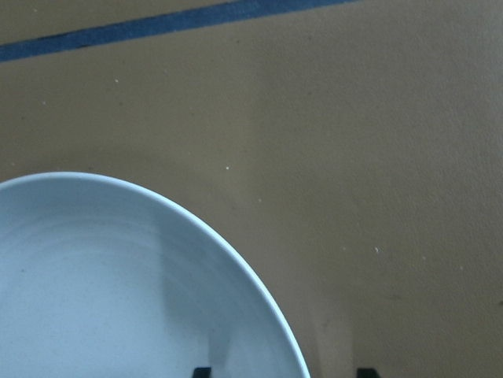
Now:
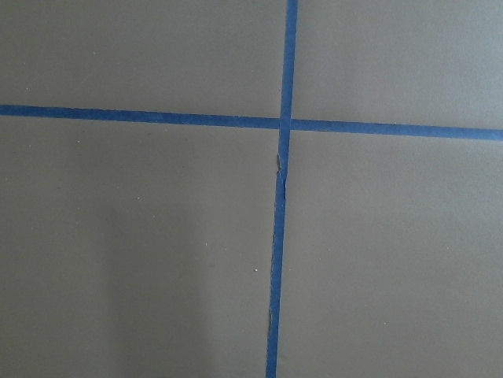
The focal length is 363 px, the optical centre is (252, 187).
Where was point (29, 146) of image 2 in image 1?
[43, 101]
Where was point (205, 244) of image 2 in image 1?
[376, 249]
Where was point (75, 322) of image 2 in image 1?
out of view
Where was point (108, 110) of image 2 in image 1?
[162, 13]
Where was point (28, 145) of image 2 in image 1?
[42, 100]
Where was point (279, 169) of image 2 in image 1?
out of view
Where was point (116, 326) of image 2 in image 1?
out of view
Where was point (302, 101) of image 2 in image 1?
out of view
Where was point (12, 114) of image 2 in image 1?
[17, 55]
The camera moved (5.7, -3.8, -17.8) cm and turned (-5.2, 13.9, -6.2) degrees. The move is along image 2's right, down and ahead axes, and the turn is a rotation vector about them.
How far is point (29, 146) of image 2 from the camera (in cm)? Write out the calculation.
Same point in image 1: (43, 101)
Lens distortion: small
With the camera's turn undone = (43, 101) rotated by (5.2, -13.9, 6.2) degrees = (-90, 11)
Disparity in y = 11 − 146 = -135 px
Pixels from centre = 11 − 187 = -176 px
Depth = (focal length × move down − pixels from centre × move ahead) ÷ disparity = (363 × (-3.8) − (-176) × (-17.8)) ÷ (-135) = (-1379.4 − 3132.8) ÷ (-135) = -4512.2 ÷ (-135) = 33.4 cm
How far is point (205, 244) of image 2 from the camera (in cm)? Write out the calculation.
Same point in image 1: (376, 249)
Lens distortion: small
With the camera's turn undone = (376, 249) rotated by (5.2, -13.9, 6.2) degrees = (278, 221)
Disparity in x = 278 − 205 = 73 px
Pixels from centre = 278 − 252 = 26 px
Depth = (focal length × move right − pixels from centre × move ahead) ÷ disparity = (363 × 5.7 − 26 × (-17.8)) ÷ 73 = (2069.1 − (-462.8)) ÷ 73 = 2531.9 ÷ 73 = 34.7 cm
